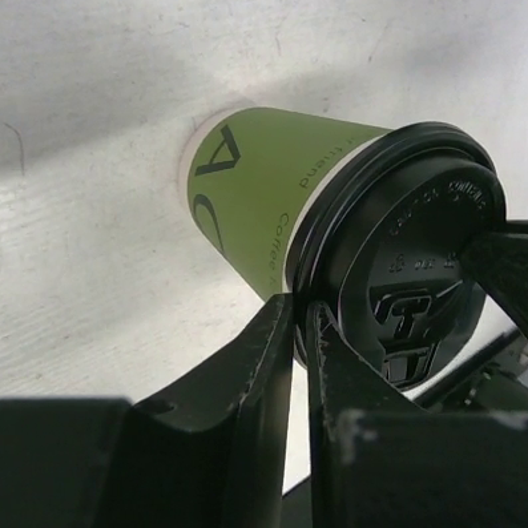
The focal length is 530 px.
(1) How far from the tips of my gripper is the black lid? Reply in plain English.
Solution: 0.029 metres.
